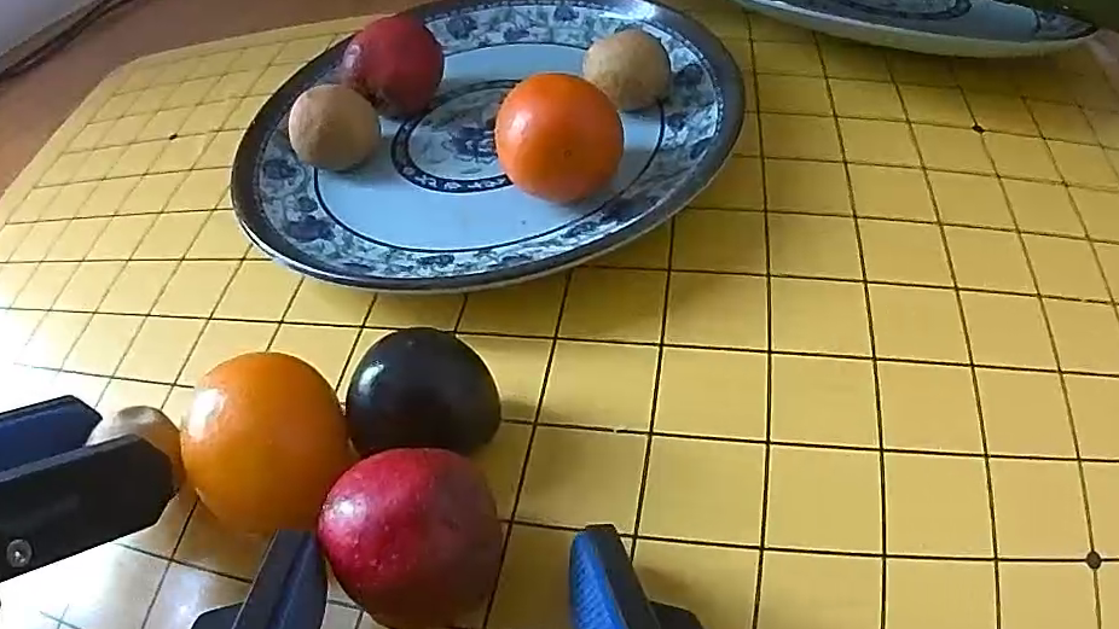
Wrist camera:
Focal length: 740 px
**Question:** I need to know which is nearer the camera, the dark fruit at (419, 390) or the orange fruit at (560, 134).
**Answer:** the dark fruit

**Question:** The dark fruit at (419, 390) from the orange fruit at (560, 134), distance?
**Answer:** 7.1 centimeters

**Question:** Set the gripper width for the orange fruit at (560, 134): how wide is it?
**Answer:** 3.0 centimeters

